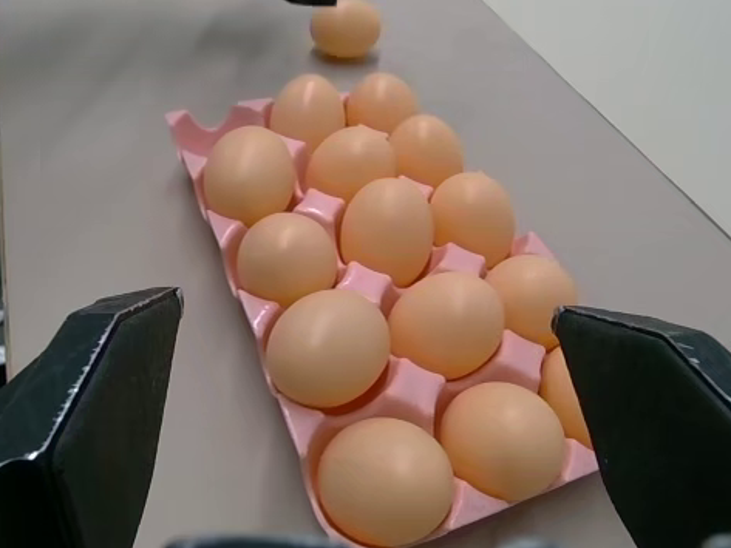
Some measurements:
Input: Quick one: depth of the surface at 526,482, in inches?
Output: Estimated at 7.7 in.
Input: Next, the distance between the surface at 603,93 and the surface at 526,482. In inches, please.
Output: Just about 13.7 in.
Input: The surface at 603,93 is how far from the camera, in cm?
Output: Maybe 45.6 cm.
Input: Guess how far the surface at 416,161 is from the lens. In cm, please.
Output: Close to 29.1 cm.
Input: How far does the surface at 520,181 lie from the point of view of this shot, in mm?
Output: Somewhere near 365 mm.
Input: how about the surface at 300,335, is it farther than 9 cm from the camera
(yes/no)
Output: Yes
